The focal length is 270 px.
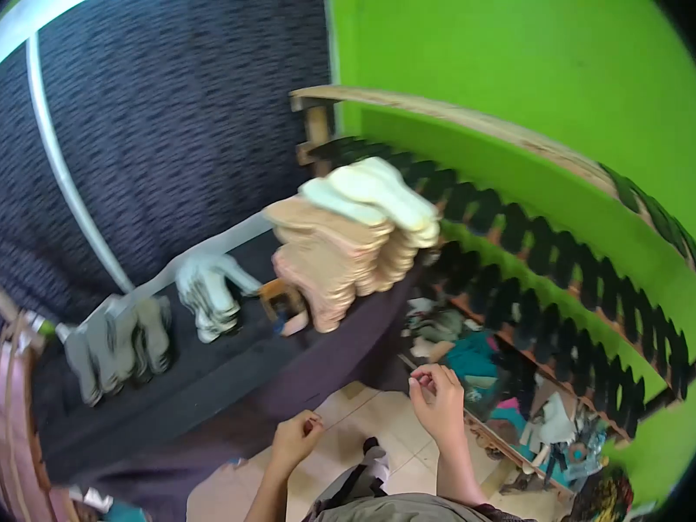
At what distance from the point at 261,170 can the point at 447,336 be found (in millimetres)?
895

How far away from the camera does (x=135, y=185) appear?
61.7 centimetres

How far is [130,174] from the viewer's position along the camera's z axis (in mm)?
586

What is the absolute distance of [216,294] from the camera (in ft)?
1.984

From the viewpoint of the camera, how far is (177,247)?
83.1 centimetres

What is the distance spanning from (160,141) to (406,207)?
74.6 cm

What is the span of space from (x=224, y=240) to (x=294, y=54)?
0.744m

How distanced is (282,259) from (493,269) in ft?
2.251

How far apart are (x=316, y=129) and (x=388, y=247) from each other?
611mm

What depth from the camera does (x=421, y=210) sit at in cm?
55.0

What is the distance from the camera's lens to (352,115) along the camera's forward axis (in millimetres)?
1118

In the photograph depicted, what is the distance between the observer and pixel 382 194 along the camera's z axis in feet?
1.858

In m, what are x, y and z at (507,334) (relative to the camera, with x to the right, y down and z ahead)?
(0.413, 0.189, 0.585)

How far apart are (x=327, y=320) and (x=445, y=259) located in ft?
1.498

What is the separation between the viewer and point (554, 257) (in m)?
0.468

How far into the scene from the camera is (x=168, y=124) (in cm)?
61.0

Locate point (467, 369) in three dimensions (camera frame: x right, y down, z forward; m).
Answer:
(0.388, 0.347, 0.751)

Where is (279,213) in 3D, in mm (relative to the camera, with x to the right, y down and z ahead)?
(-149, -104, 569)
